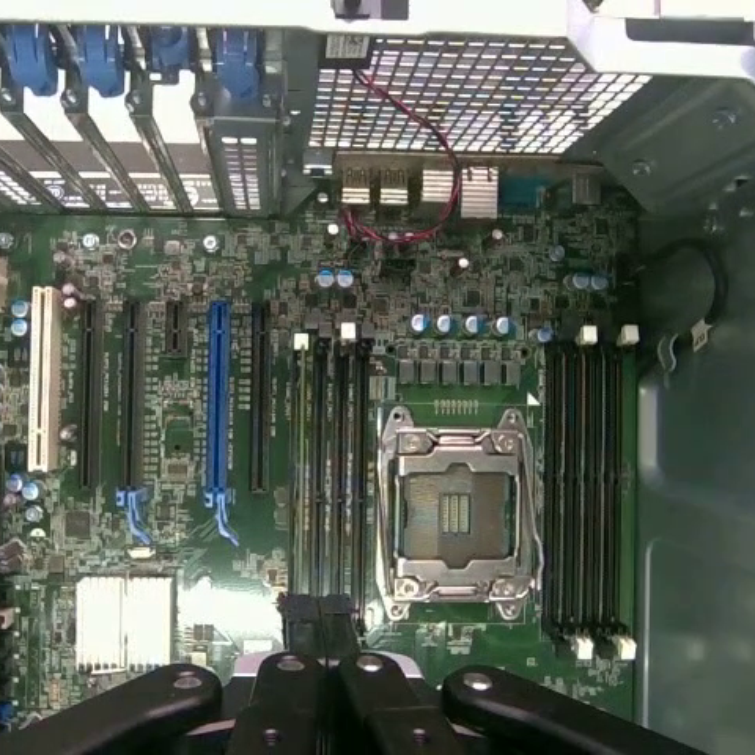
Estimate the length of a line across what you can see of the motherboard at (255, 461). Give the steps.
Physical span ≈ 31.0 cm
Edges: (6, 464), (633, 457)
Span in pixels = √((633 − 6)² + (464 − 457)²) = 627 px
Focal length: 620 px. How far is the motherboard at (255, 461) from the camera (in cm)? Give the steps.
Distance from the camera = focal length × physical span ÷ span in pixels = 620 × 31.0 ÷ 627 = 30.7 cm
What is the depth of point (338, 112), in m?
0.236
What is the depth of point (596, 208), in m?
0.312
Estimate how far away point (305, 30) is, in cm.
15.8
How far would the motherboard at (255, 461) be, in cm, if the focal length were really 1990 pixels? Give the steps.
Distance from the camera = focal length × physical span ÷ span in pixels = 1990 × 31.0 ÷ 627 = 98.4 cm
